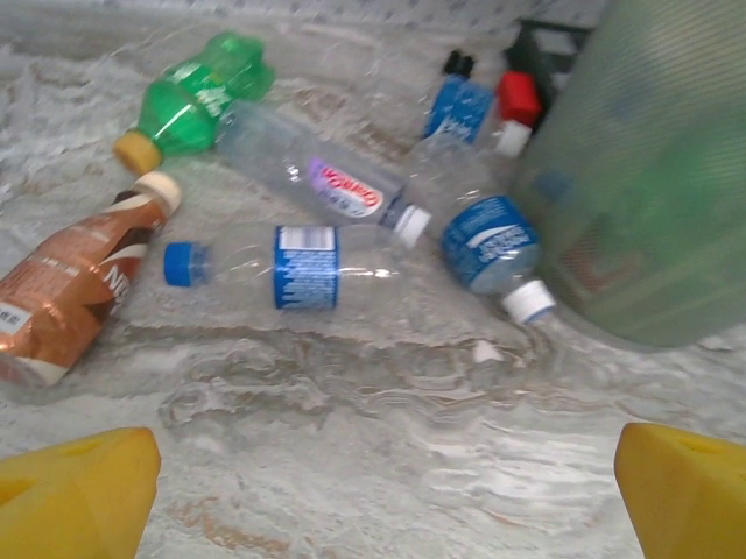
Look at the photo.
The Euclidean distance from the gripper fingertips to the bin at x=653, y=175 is 24 centimeters.
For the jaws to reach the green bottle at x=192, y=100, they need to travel 15 centimeters left, 5 centimeters up and 30 centimeters forward.
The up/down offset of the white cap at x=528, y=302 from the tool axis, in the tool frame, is 8 centimeters down.
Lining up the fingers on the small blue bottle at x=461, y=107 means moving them 7 centimeters right and 4 centimeters up.
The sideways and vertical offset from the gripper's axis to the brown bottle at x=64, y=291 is 18 centimeters left and 4 centimeters down.
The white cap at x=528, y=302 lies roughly 25 centimeters from the fingertips.
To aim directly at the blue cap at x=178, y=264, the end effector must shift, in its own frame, down.
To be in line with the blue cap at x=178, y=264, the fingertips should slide 13 centimeters left.
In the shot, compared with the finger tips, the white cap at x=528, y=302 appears higher.
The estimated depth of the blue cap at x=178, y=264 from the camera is 29 centimeters.
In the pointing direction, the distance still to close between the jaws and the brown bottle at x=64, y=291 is 15 centimeters.
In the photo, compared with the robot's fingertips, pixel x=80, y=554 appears lower.
